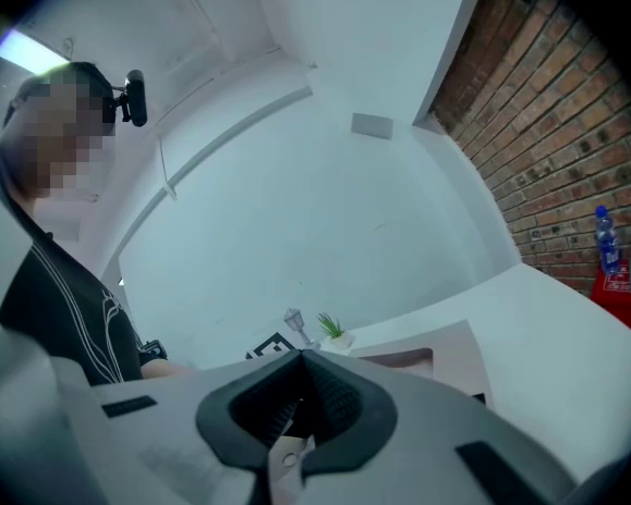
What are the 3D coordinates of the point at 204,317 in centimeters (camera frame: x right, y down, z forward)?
(-66.5, 38.4, 81.9)

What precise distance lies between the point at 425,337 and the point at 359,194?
27.98 inches

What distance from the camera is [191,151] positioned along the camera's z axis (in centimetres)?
89.9

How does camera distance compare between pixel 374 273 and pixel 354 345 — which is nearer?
pixel 354 345

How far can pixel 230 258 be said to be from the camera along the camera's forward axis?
2.736ft

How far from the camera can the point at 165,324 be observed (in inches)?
33.50

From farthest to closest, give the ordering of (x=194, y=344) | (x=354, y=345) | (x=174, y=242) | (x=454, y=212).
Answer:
(x=174, y=242), (x=194, y=344), (x=454, y=212), (x=354, y=345)

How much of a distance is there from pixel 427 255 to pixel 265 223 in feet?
2.733

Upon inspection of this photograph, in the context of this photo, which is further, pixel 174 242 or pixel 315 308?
pixel 174 242

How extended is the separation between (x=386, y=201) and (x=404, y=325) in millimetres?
596

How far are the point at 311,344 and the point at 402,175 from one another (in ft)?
2.996

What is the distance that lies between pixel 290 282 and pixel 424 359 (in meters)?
0.643

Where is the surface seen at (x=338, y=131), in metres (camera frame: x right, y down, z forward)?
(0.139, -0.703, 0.842)

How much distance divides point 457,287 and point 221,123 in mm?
1753

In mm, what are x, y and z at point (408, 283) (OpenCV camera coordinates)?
(445, 143, 728)

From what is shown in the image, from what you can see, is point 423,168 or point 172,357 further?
point 172,357

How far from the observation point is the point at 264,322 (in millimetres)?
781

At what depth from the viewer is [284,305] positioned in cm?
78.0

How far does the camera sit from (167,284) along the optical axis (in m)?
0.873

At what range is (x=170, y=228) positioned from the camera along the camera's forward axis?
0.912 metres

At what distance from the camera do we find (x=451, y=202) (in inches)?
25.49

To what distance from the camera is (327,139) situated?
84.2 centimetres

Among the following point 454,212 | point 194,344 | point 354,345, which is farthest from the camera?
point 194,344
